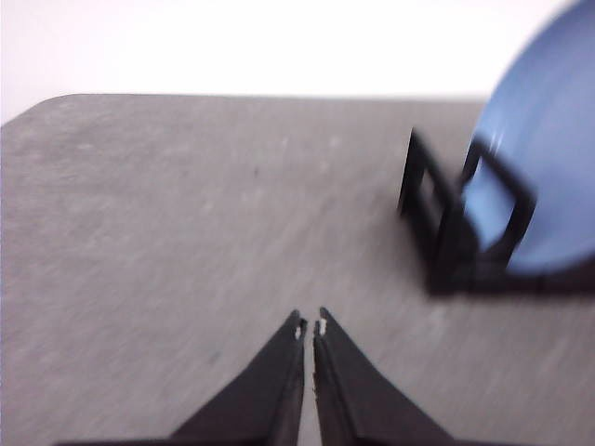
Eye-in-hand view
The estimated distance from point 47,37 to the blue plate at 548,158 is 69.5 centimetres.
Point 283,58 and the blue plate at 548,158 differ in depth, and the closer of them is the blue plate at 548,158.
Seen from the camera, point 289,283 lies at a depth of 31.0 centimetres.
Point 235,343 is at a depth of 26.2 centimetres.
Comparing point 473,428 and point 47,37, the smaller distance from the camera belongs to point 473,428.
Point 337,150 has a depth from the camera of 51.9 centimetres.
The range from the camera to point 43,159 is 47.4 centimetres.
